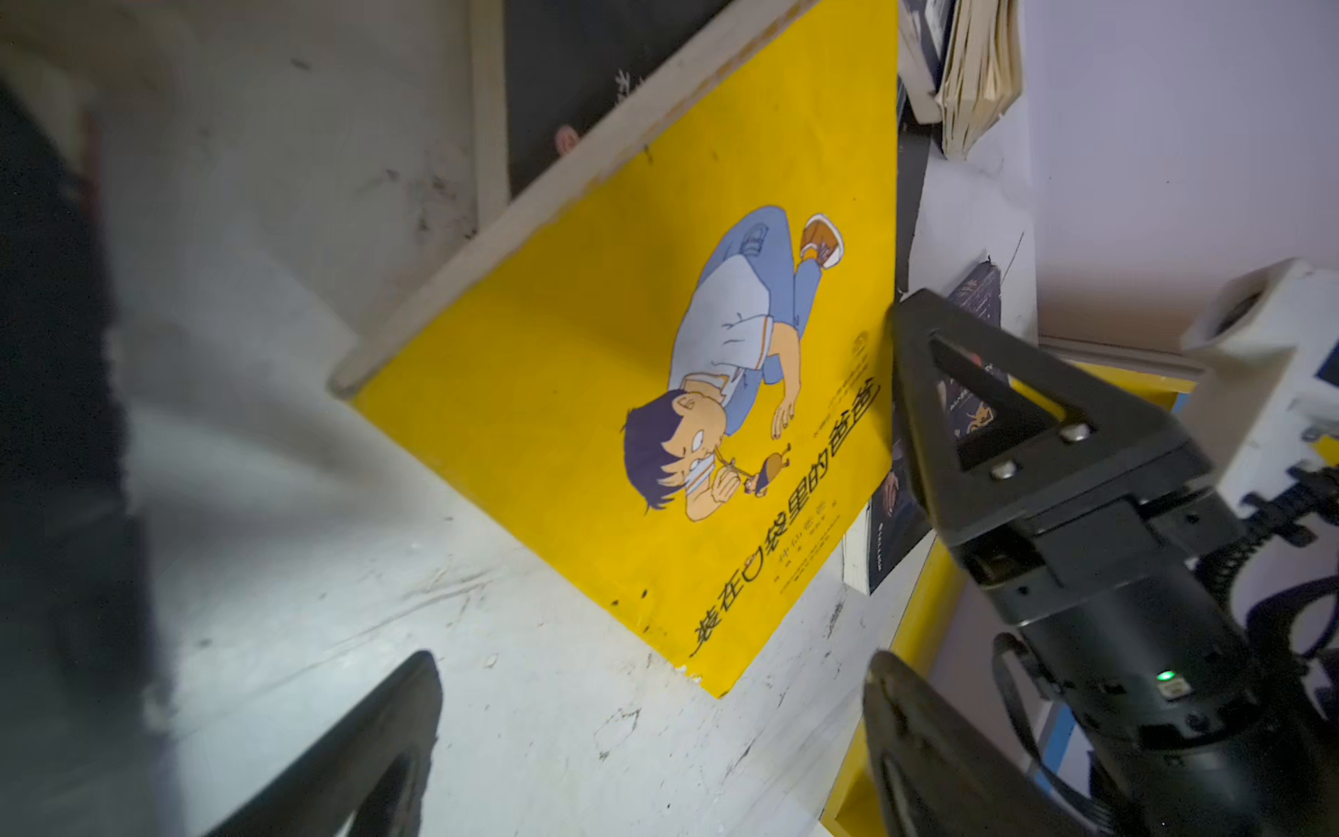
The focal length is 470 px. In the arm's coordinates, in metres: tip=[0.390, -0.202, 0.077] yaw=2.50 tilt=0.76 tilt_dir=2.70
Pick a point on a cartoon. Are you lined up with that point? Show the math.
Cartoon: pixel (741, 329)
Where the gripper would land, going straight down: (502, 543)
Error right in the picture ~ 0.056 m
Error up in the picture ~ 0.058 m
Picture right, in the arm's axes = (cos(yaw), sin(yaw)) = (cos(2.50), sin(2.50)) = (-0.801, 0.598)
Picture up, in the arm's axes = (-sin(yaw), cos(yaw)) = (-0.598, -0.801)
Move = error right * picture right + error up * picture up = 0.056 * (-0.801, 0.598) + 0.058 * (-0.598, -0.801) = (-0.080, -0.013) m
Goal = tip + move = (0.390, -0.202) + (-0.080, -0.013) = (0.310, -0.215) m
Length of the move = sqrt((-0.080)**2 + (-0.013)**2) = 0.081 m
Lined up (within 0.02 m)? 0.081 >= 0.02, so no
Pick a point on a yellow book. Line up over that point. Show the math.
Yellow book: pixel (634, 370)
Where the gripper would land, going straight down: (502, 543)
Error right in the picture ~ 0.020 m
Error up in the picture ~ 0.051 m
Picture right, in the arm's axes = (cos(yaw), sin(yaw)) = (cos(2.50), sin(2.50)) = (-0.801, 0.598)
Picture up, in the arm's axes = (-sin(yaw), cos(yaw)) = (-0.598, -0.801)
Move = error right * picture right + error up * picture up = 0.020 * (-0.801, 0.598) + 0.051 * (-0.598, -0.801) = (-0.047, -0.029) m
Goal = tip + move = (0.390, -0.202) + (-0.047, -0.029) = (0.343, -0.231) m
Length of the move = sqrt((-0.047)**2 + (-0.029)**2) = 0.055 m
Already lined up (within 0.02 m)? 0.055 >= 0.02, so no
